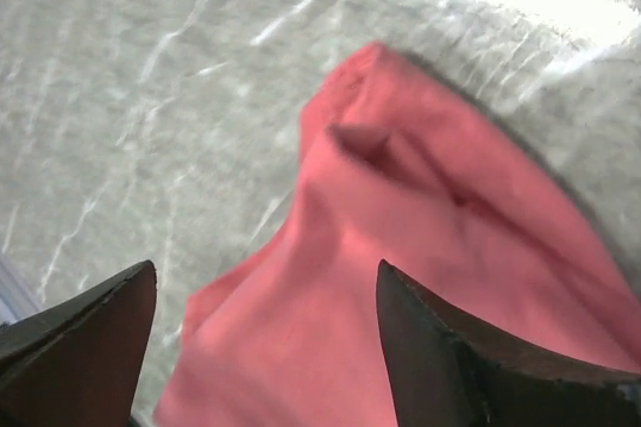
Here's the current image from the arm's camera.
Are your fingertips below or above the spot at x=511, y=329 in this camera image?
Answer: Above.
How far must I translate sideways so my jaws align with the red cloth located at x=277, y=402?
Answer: 0.4 centimeters right.
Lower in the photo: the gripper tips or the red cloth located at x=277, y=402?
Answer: The red cloth located at x=277, y=402.
